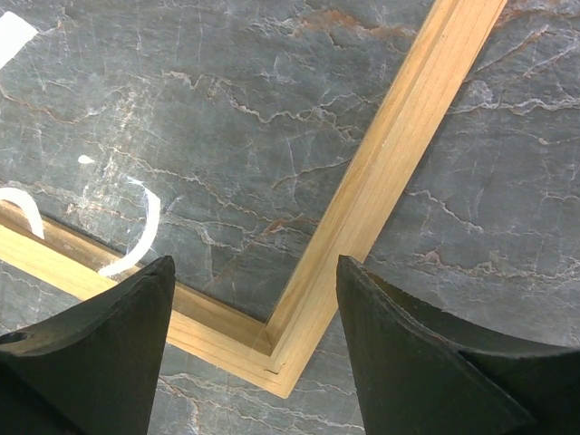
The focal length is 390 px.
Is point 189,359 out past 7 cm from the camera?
yes
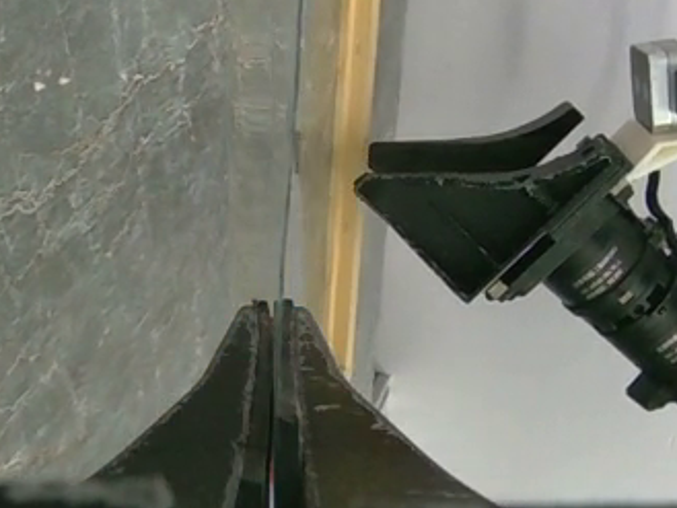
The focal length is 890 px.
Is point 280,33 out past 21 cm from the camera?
yes
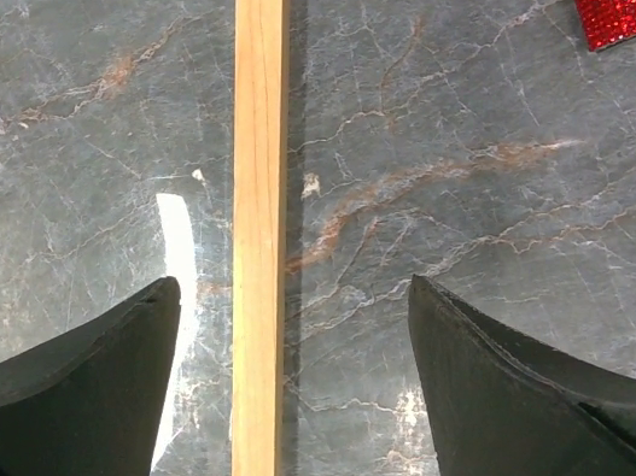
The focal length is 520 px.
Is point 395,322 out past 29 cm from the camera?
no
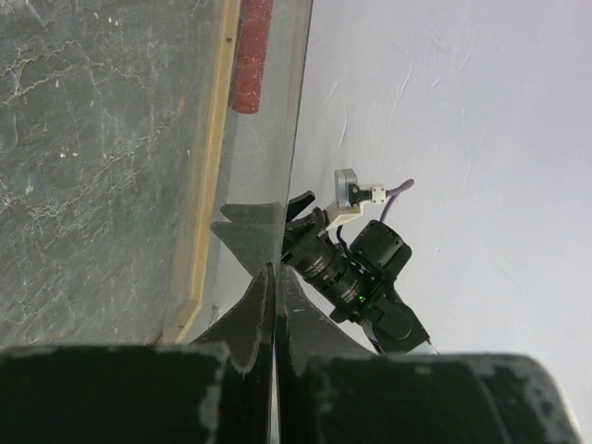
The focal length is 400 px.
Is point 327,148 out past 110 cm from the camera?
no
